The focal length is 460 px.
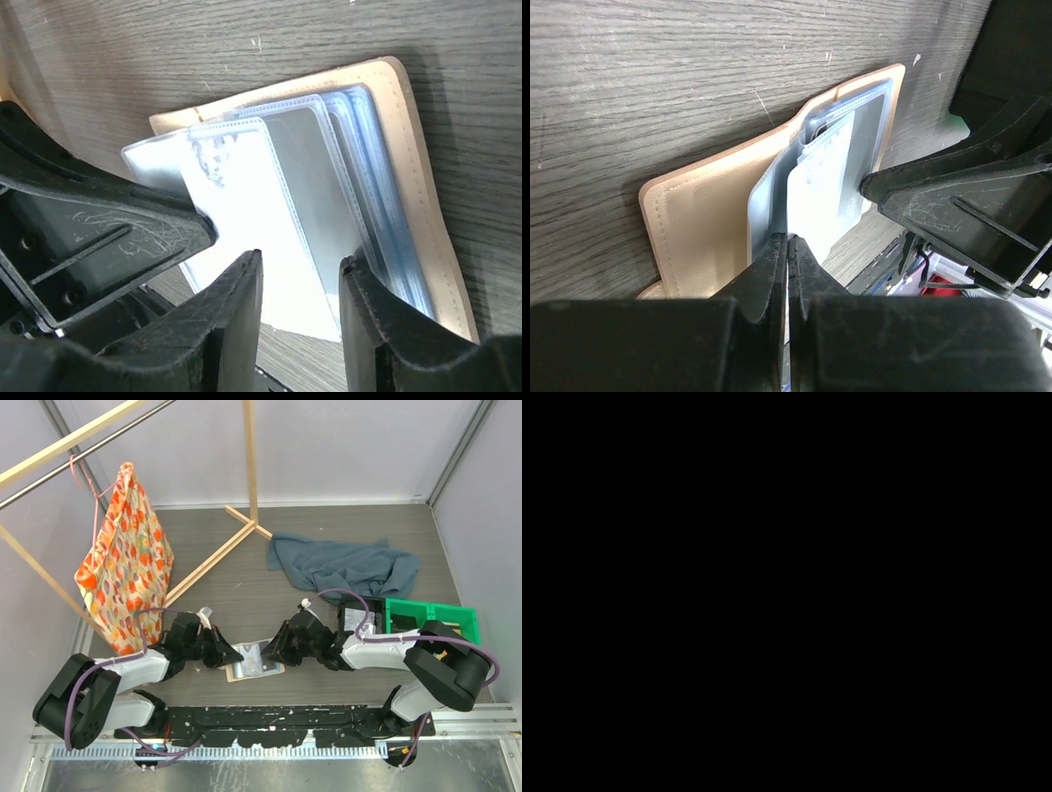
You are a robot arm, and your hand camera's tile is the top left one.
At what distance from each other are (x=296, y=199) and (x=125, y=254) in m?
0.09

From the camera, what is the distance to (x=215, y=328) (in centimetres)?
8.4

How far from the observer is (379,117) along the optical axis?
0.12 m

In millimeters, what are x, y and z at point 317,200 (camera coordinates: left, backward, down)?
(-18, -145, 2)

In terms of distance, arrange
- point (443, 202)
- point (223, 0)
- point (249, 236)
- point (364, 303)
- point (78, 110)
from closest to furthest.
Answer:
point (364, 303) < point (443, 202) < point (223, 0) < point (249, 236) < point (78, 110)

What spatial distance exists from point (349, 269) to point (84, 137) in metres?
0.28

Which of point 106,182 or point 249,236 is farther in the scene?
point 106,182

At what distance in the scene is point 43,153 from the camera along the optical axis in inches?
8.36

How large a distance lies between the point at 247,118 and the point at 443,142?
0.07m

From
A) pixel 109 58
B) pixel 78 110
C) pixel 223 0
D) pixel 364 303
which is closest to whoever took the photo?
pixel 364 303

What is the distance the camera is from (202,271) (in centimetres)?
22.0

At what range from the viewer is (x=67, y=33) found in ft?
0.93

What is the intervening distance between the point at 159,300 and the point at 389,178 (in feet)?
1.04

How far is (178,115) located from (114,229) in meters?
0.06

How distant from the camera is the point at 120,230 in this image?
195 mm

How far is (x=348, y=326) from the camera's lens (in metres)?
0.11

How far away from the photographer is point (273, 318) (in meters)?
0.20

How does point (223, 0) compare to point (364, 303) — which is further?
point (223, 0)

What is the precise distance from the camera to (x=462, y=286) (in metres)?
0.12

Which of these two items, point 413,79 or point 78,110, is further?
point 78,110

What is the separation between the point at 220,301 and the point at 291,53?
0.08m

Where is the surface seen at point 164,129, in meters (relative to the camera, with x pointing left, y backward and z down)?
(0.046, -0.231, -0.032)

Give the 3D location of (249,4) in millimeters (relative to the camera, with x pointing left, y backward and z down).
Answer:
(3, -149, -61)
